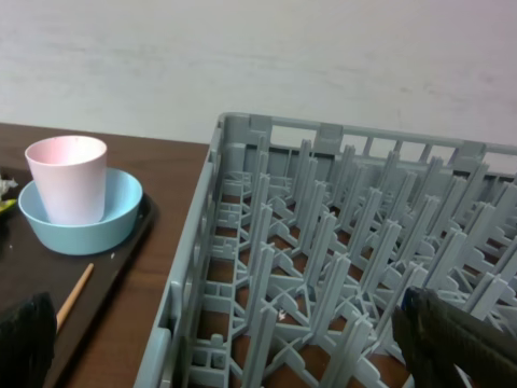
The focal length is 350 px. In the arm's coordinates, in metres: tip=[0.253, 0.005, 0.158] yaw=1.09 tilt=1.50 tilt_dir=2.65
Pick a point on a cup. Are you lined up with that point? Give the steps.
Cup: at (70, 174)
Where the gripper would land if lowered straight down: below the picture
Gap right in the picture ≈ -0.132 m
Gap up in the picture ≈ 0.216 m
Picture right, in the arm's axes = (cos(yaw), sin(yaw)) = (cos(1.09), sin(1.09)) = (0.462, 0.887)
Picture up, in the arm's axes = (-sin(yaw), cos(yaw)) = (-0.887, 0.462)
Move = gap right × picture right + gap up × picture up = -0.132 × (0.462, 0.887) + 0.216 × (-0.887, 0.462) = (-0.253, -0.017) m
New position = tip + move = (0.253, 0.005) + (-0.253, -0.017) = (0.000, -0.012) m
Length of the move = √((-0.253)² + (-0.017)²) = 0.254 m
Lined up (within 0.02 m)? 0.254 ≥ 0.02, so no
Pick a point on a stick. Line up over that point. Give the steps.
Stick: at (75, 292)
Where the gripper would land if lowered straight down: below the picture
Gap right in the picture ≈ -0.113 m
Gap up in the picture ≈ 0.150 m
Picture right, in the arm's axes = (cos(yaw), sin(yaw)) = (cos(1.09), sin(1.09)) = (0.462, 0.887)
Picture up, in the arm's axes = (-sin(yaw), cos(yaw)) = (-0.887, 0.462)
Move = gap right × picture right + gap up × picture up = -0.113 × (0.462, 0.887) + 0.150 × (-0.887, 0.462) = (-0.185, -0.031) m
New position = tip + move = (0.253, 0.005) + (-0.185, -0.031) = (0.068, -0.026) m
Length of the move = √((-0.185)² + (-0.031)²) = 0.188 m
Lined up before the move (within 0.02 m)? 0.188 ≥ 0.02, so no
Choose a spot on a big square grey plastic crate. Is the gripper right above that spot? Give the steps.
Big square grey plastic crate: at (350, 211)
Where the gripper would land if lowered straight down: below the picture
Gap right in the picture ≈ 0.165 m
Gap up in the picture ≈ 0.293 m
Picture right, in the arm's axes = (cos(yaw), sin(yaw)) = (cos(1.09), sin(1.09)) = (0.462, 0.887)
Picture up, in the arm's axes = (-sin(yaw), cos(yaw)) = (-0.887, 0.462)
Move = gap right × picture right + gap up × picture up = 0.165 × (0.462, 0.887) + 0.293 × (-0.887, 0.462) = (-0.184, 0.282) m
New position = tip + move = (0.253, 0.005) + (-0.184, 0.282) = (0.069, 0.287) m
Length of the move = √((-0.184)² + 0.282²) = 0.337 m
Lined up (within 0.02 m)? 0.337 ≥ 0.02, so no
